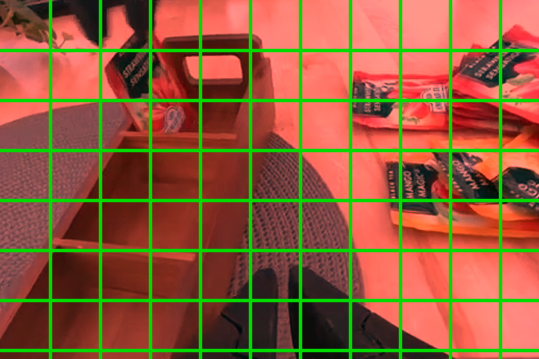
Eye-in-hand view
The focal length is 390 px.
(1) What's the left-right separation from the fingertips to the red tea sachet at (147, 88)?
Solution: left by 6.8 cm
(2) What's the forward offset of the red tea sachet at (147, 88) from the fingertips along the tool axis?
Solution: 14.7 cm
